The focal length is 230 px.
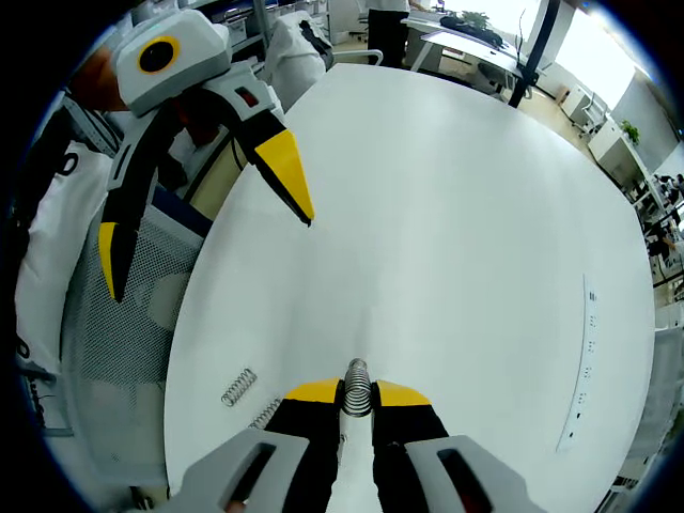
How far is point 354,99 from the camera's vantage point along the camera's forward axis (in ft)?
1.07

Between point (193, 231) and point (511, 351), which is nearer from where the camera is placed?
point (511, 351)

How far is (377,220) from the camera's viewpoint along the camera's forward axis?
9.86 inches

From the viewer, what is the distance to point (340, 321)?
220 mm

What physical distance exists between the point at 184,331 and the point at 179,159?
5.085 feet

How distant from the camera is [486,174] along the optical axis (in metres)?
0.27

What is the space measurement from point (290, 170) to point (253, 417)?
0.774 feet

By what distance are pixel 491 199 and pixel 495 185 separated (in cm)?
3.3

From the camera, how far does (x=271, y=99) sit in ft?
0.29

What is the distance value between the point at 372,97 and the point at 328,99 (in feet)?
0.27

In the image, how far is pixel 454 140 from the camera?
0.963 ft

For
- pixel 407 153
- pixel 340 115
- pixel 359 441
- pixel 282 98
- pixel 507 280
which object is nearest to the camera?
pixel 359 441

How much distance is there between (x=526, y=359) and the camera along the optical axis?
0.657 ft

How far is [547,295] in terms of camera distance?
0.22m

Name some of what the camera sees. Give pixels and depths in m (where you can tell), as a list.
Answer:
- spring (356,387): 0.102 m
- white power strip (585,363)

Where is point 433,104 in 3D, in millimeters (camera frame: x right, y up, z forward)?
(155, 328, 326)

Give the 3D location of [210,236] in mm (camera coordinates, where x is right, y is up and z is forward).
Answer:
(-185, 49, 251)

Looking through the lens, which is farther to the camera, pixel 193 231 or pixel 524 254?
pixel 193 231
